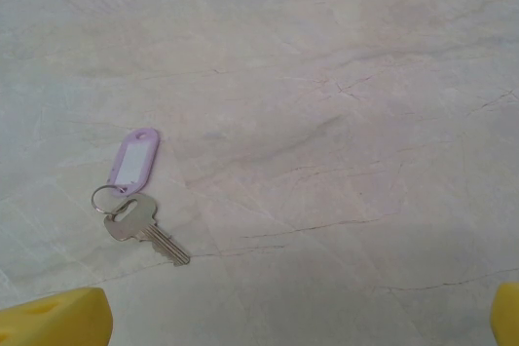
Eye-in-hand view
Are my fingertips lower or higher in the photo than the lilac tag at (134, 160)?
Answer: lower
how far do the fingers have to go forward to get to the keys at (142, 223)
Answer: 9 centimeters
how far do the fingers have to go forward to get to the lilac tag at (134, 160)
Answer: 13 centimeters
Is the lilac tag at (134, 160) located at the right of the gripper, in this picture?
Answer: no
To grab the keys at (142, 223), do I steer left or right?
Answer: left
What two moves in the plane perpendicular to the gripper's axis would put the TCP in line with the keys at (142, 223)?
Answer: left by 8 centimeters and down by 4 centimeters
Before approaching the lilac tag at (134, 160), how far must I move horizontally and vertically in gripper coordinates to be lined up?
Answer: left by 9 centimeters and down by 2 centimeters
